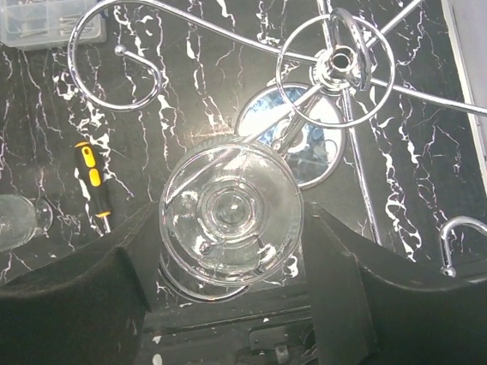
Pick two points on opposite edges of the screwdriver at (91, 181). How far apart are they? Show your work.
Real size ≈ 10.3 cm
Edges: (84, 141), (99, 217)
Apparent size = √((99 - 84)² + (217 - 141)²) = 77 px
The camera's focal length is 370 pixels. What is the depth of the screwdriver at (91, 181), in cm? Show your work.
Distance from the camera = focal length · real size / apparent size = 370 · 10.3 / 77 = 49.5 cm
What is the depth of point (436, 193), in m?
0.49
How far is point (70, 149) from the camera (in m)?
0.52
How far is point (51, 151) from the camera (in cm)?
52.1
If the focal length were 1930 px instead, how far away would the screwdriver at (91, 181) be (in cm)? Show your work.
Distance from the camera = focal length · real size / apparent size = 1930 · 10.3 / 77 = 258.2 cm
